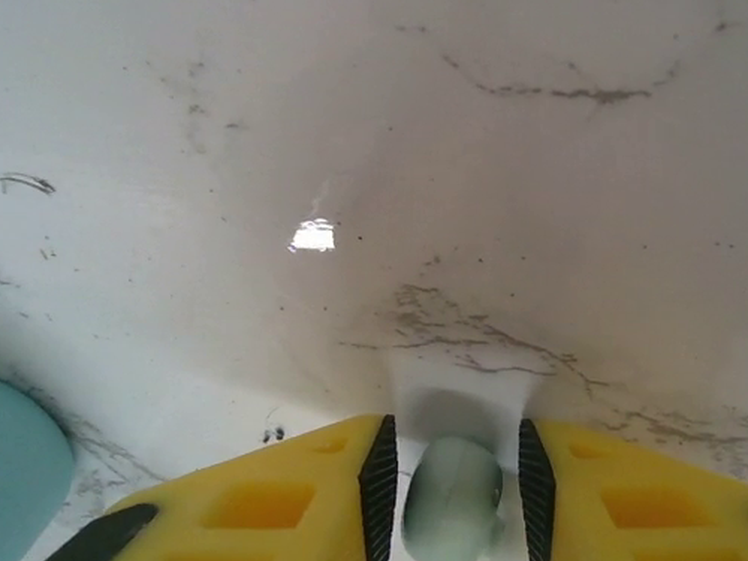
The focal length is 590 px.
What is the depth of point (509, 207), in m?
0.072
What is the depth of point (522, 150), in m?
0.069
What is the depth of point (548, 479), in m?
0.074
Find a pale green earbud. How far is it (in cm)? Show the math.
Position in the image: (454, 504)
Edge pixels: (407, 495), (498, 513)
Size in pixels = sqrt((498 - 407)^2 + (513 - 495)^2) = 93 px
Actual size ≈ 1.4 cm
Distance = focal length * actual size / size in pixels = 590 * 1.4 / 93 = 8.9 cm
